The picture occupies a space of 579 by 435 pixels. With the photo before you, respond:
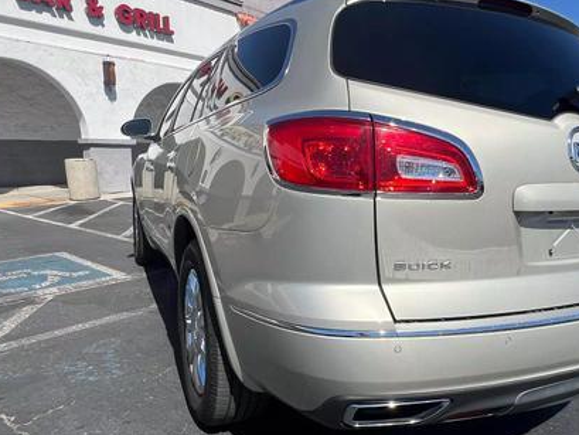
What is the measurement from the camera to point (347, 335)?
1435 mm

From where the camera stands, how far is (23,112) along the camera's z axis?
1629 centimetres

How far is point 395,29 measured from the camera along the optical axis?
5.82ft

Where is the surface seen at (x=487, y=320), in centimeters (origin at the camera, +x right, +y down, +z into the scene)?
(61, 32, 150)

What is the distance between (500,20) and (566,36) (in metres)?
0.42

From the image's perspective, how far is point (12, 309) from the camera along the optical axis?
4267 millimetres

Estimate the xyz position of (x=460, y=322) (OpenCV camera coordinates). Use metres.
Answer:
(0.52, 0.32, 1.47)

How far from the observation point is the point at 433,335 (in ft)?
4.71

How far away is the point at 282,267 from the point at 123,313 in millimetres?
2887

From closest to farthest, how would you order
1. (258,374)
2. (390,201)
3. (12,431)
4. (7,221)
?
1. (390,201)
2. (258,374)
3. (12,431)
4. (7,221)

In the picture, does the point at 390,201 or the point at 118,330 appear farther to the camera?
the point at 118,330

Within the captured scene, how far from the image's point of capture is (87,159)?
13428mm

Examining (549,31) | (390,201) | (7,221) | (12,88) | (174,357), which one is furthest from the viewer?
(12,88)

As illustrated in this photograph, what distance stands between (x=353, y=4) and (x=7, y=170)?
55.9ft

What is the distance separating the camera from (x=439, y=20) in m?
1.83

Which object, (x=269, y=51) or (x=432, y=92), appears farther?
(x=269, y=51)

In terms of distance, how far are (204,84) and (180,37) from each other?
13.3m

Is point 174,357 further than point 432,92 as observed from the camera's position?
Yes

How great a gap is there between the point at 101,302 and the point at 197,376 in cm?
226

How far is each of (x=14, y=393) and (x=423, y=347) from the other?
92.3 inches

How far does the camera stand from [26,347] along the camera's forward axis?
136 inches

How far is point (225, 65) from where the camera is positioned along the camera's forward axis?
2790 millimetres

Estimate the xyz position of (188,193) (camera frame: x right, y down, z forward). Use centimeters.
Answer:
(-48, -11, 253)
